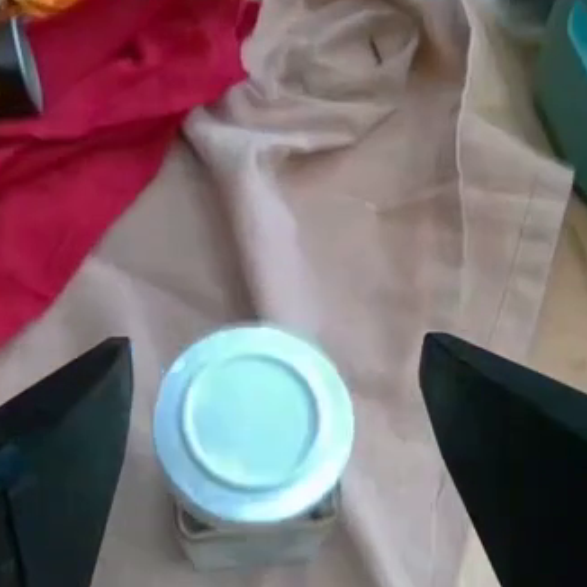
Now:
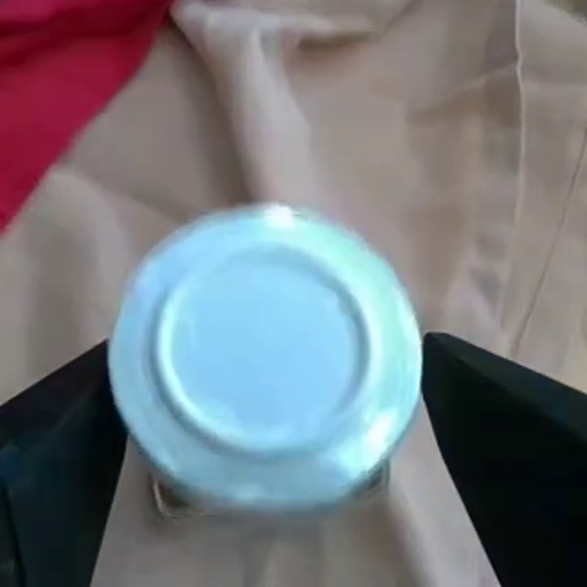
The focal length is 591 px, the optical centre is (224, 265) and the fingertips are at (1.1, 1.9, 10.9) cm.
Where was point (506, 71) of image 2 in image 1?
[451, 185]
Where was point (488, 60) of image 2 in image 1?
[437, 176]
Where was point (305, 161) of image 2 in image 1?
[293, 257]
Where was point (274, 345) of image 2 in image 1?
[263, 420]
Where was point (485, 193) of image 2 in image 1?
[437, 284]
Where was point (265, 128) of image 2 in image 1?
[260, 231]
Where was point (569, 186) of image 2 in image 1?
[507, 275]
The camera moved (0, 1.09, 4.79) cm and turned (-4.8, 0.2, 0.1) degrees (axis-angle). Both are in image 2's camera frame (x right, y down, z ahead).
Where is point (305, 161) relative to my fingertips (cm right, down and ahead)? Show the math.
Same point in image 1: (293, 257)
Lens distortion: small
With the camera's turn undone = (293, 257) rotated by (4.8, -0.2, -0.1) degrees = (291, 207)
Disparity in y = 207 - 161 = 46 px
Pixels from centre = 207 - 265 = -58 px
Depth = (focal length * move down - pixels from centre * move ahead) / disparity = (591 * 1.09 - (-58) * 4.79) / 46 = (644.19 - (-277.82)) / 46 = 922.01 / 46 = 20.0 cm
Right of the camera = (x - centre x) * depth / focal length = (305 - 224) * 20.0 / 591 = 2.7 cm
Down from the camera = (y - centre y) * depth / focal length = (161 - 265) * 20.0 / 591 = -3.5 cm
From the fingertips = (right, down, depth) - fingertips = (2.7, -3.5, 20.0) - (1.1, 1.9, 10.9) = (1.6, -5.4, 9.1) cm
Between the fingers? no
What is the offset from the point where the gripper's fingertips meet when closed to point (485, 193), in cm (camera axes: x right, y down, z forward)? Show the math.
Same point in image 1: (437, 284)
Lens distortion: small
With the camera's turn undone = (437, 284) rotated by (4.8, -0.2, -0.1) degrees = (435, 234)
Disparity in x = 435 - 485 = -50 px
Pixels from centre = 435 - 224 = 211 px
Depth = (focal length * move right - pixels from centre * move ahead) / disparity = (591 * 0 - 211 * 4.79) / (-50) = (0 - 1010.69) / (-50) = -1010.69 / (-50) = 20.2 cm
Right of the camera = (x - centre x) * depth / focal length = (485 - 224) * 20.2 / 591 = 8.9 cm
Down from the camera = (y - centre y) * depth / focal length = (193 - 265) * 20.2 / 591 = -2.5 cm
From the fingertips = (right, down, depth) - fingertips = (8.9, -2.5, 20.2) - (1.1, 1.9, 10.9) = (7.8, -4.4, 9.3) cm
Between the fingers? no
